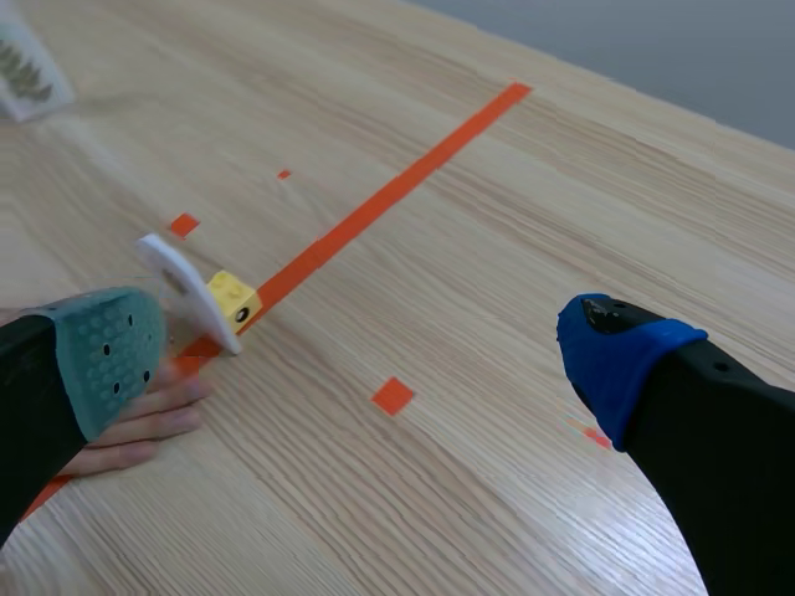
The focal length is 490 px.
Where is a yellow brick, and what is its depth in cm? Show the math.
Position in the image: (239, 301)
Endpoints: (221, 270), (248, 319)
Apparent span = sqrt((248 - 221)^2 + (319 - 270)^2) = 56 px
Real span ≈ 3.8 cm
Depth = focal length * real span / apparent span = 490 * 3.8 / 56 = 33.2 cm
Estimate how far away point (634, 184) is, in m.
0.39
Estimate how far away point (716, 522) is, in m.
0.07
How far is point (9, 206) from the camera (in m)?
0.39
